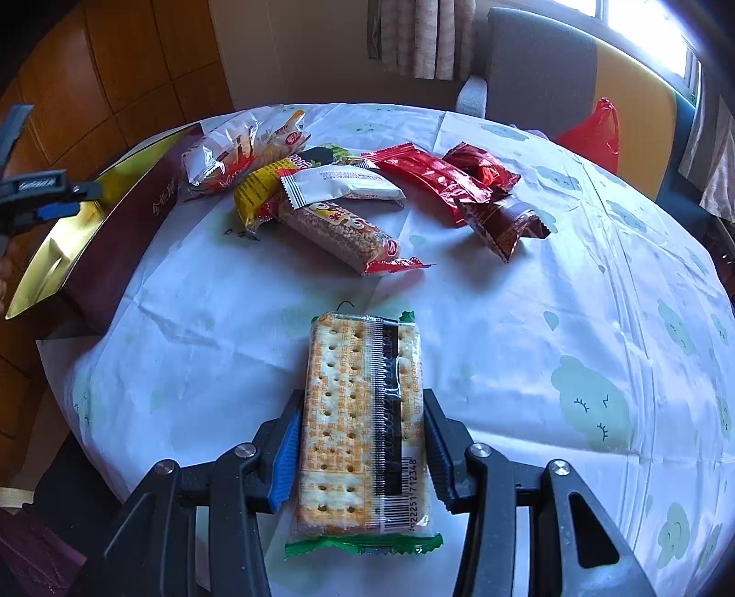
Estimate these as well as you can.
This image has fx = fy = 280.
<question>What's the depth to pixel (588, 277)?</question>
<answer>Around 158 mm.</answer>
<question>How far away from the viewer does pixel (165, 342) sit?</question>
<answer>That's 144 mm.</answer>
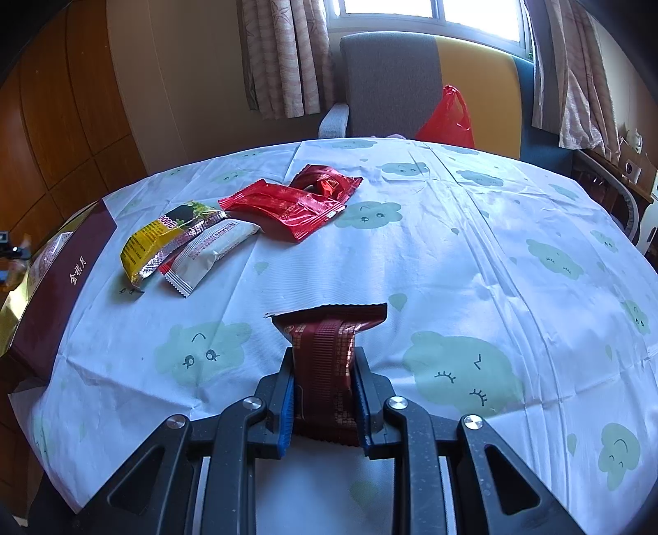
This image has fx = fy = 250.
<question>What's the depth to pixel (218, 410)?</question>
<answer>Around 109 mm.</answer>
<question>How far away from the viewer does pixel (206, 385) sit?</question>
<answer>That's 119 mm.</answer>
